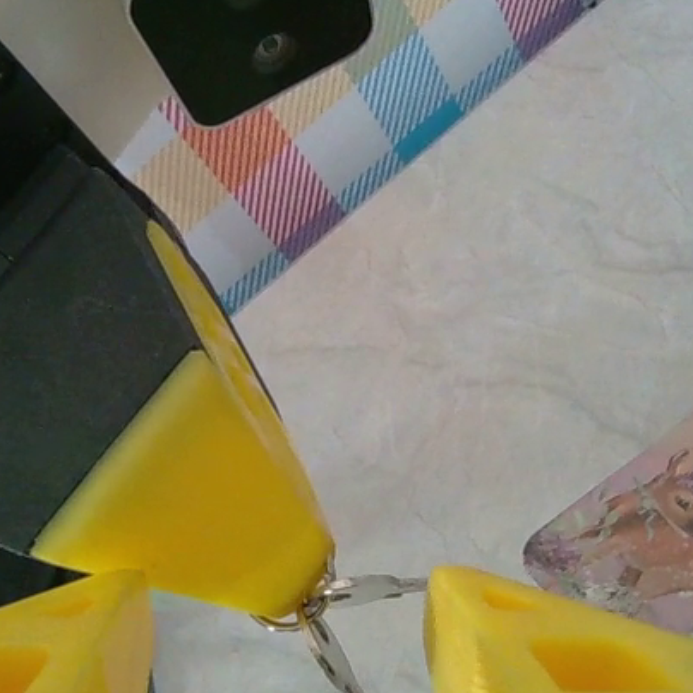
Fingertips to the key at pixel (311, 625): how far?
About 1.6 cm

